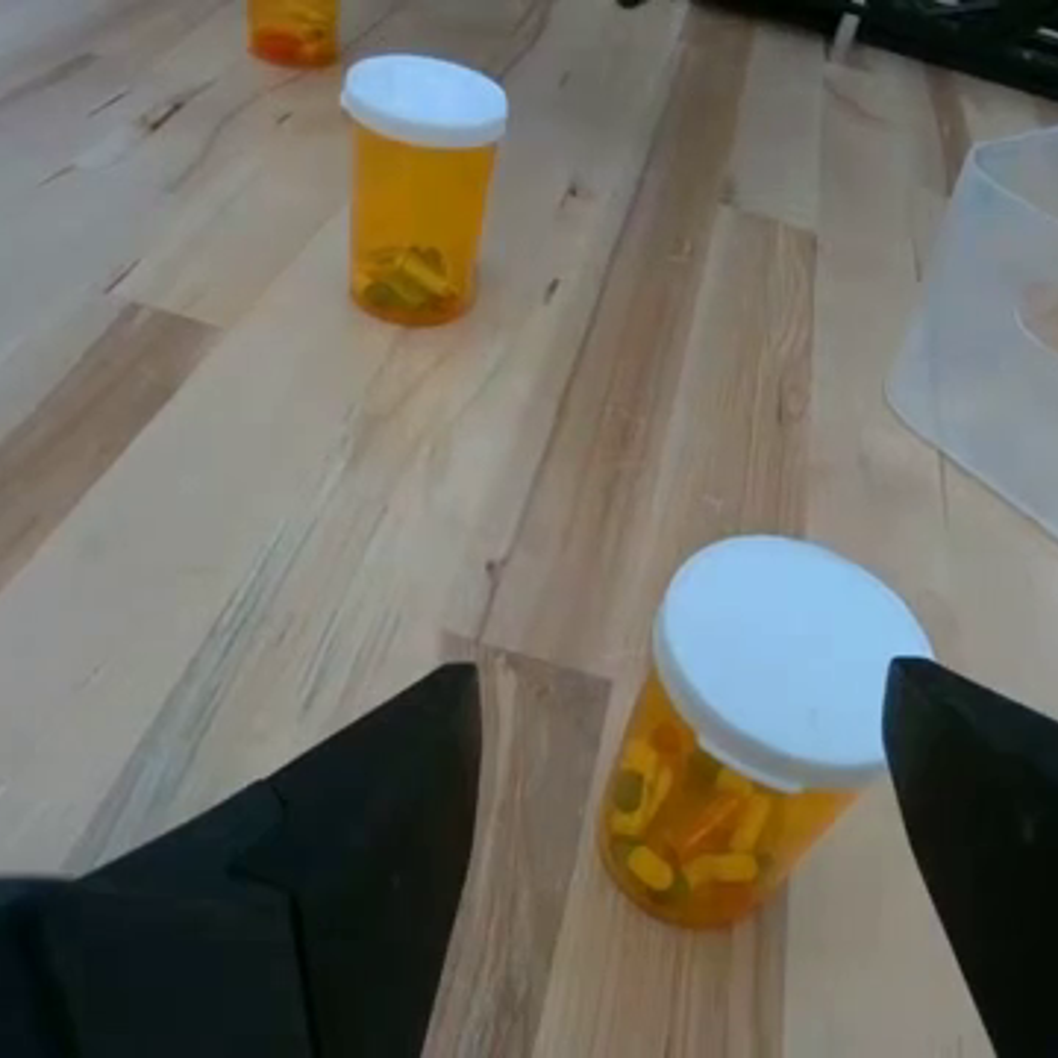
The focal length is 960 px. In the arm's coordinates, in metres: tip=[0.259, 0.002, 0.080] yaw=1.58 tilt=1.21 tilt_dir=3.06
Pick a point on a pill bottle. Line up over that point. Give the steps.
Pill bottle: at (753, 753)
Where the gripper would land: (543, 1025)
Gap right in the image: about 0.018 m
Gap up in the image: about 0.016 m
Image right, in the arm's axes = (cos(yaw), sin(yaw)) = (cos(1.58), sin(1.58)) = (-0.009, 1.000)
Image up, in the arm's axes = (-sin(yaw), cos(yaw)) = (-1.000, -0.009)
Move = gap right * image right + gap up * image up = 0.018 * (-0.009, 1.000) + 0.016 * (-1.000, -0.009) = (-0.016, 0.018) m
Target = tip + move = (0.259, 0.002) + (-0.016, 0.018) = (0.243, 0.020) m
Length of the move = sqrt((-0.016)^2 + 0.018^2) = 0.024 m
Lined up already (within 0.02 m)? 0.024 >= 0.02, so no
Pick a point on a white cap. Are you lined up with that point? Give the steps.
White cap: at (786, 627)
Where the gripper would land: (543, 1025)
Gap right in the image: about 0.024 m
Gap up in the image: about 0.038 m
Image right, in the arm's axes = (cos(yaw), sin(yaw)) = (cos(1.58), sin(1.58)) = (-0.009, 1.000)
Image up, in the arm's axes = (-sin(yaw), cos(yaw)) = (-1.000, -0.009)
Move = gap right * image right + gap up * image up = 0.024 * (-0.009, 1.000) + 0.038 * (-1.000, -0.009) = (-0.038, 0.024) m
Target = tip + move = (0.259, 0.002) + (-0.038, 0.024) = (0.221, 0.026) m
Length of the move = sqrt((-0.038)^2 + 0.024^2) = 0.045 m
Lined up (within 0.02 m)? 0.045 >= 0.02, so no
